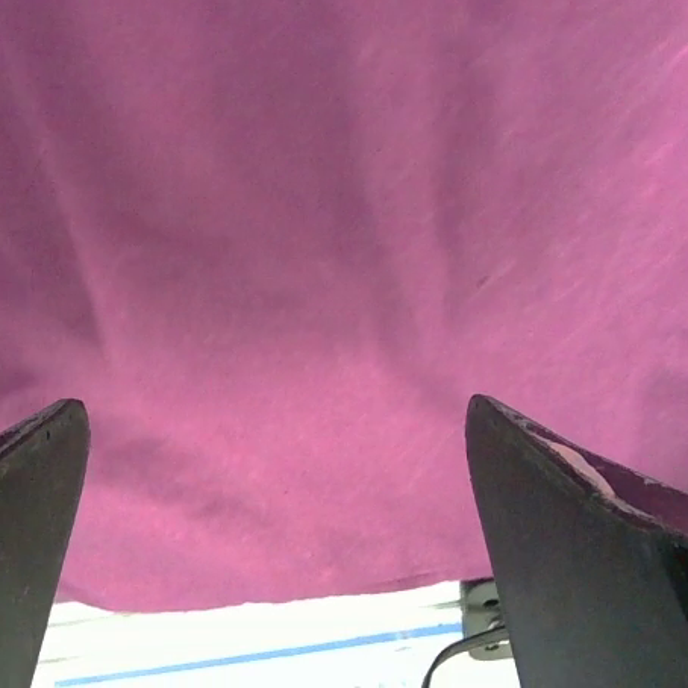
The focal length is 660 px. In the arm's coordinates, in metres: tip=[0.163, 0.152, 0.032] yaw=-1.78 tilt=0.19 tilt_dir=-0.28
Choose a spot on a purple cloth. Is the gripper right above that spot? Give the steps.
Purple cloth: at (256, 202)
Where the gripper would land: (273, 340)
Offset right in the picture ≈ -0.002 m
Offset up in the picture ≈ 0.039 m
Picture right, in the arm's axes = (cos(yaw), sin(yaw)) = (cos(-1.78), sin(-1.78)) = (-0.208, -0.978)
Picture up, in the arm's axes = (-sin(yaw), cos(yaw)) = (0.978, -0.208)
Move = offset right · picture right + offset up · picture up = -0.002 · (-0.208, -0.978) + 0.039 · (0.978, -0.208) = (0.039, -0.006) m
Target = tip + move = (0.163, 0.152) + (0.039, -0.006) = (0.202, 0.146) m
Distance to move = √(0.039² + (-0.006)²) = 0.039 m
Lined up (within 0.02 m)? 0.039 ≥ 0.02, so no
